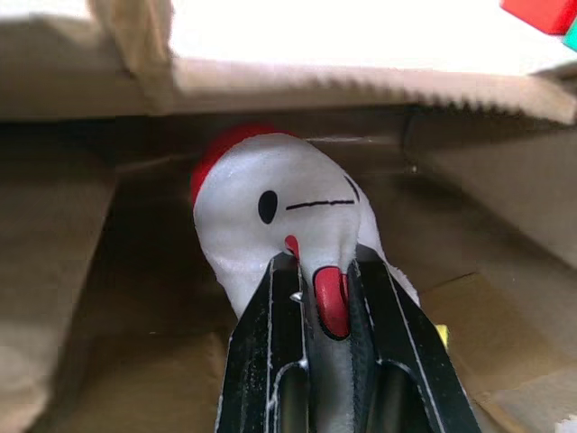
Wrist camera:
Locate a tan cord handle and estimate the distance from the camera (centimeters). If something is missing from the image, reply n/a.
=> n/a
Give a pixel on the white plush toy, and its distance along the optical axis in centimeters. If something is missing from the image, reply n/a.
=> 280,208, 9.9 centimeters
